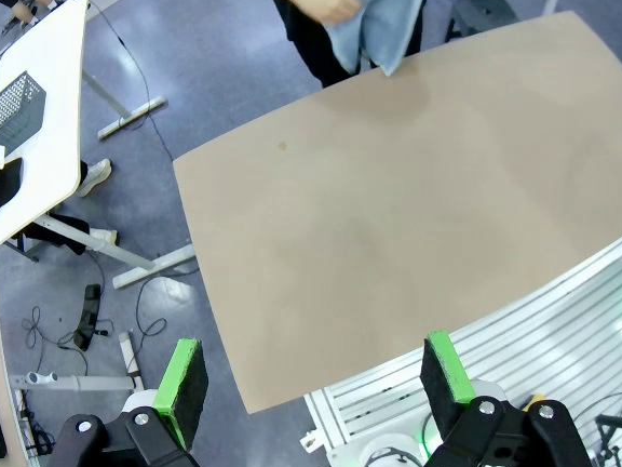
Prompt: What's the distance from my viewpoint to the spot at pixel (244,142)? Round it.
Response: 87 centimetres.

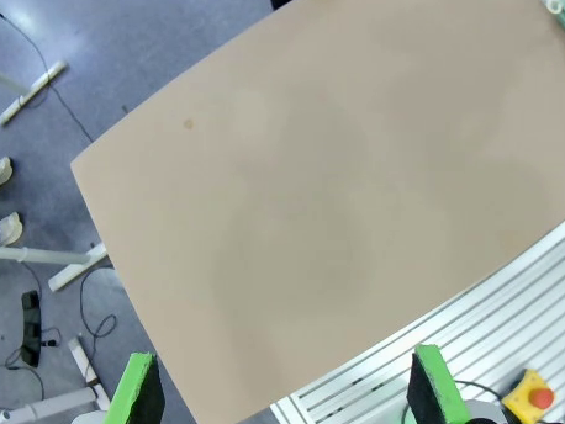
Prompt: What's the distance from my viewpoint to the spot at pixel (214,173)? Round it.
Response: 77 centimetres.

